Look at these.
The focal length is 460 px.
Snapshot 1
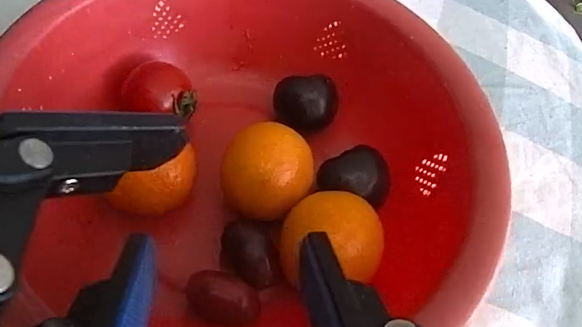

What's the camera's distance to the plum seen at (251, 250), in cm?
15.9
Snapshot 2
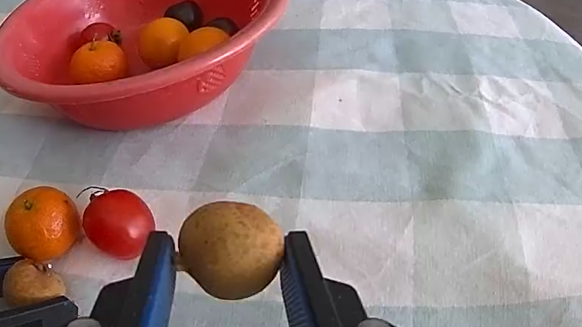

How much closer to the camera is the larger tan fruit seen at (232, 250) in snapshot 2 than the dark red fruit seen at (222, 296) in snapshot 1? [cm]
4.1
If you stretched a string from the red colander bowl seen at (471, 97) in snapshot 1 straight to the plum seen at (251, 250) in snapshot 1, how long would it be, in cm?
10.0
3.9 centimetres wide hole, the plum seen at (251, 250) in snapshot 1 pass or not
Yes.
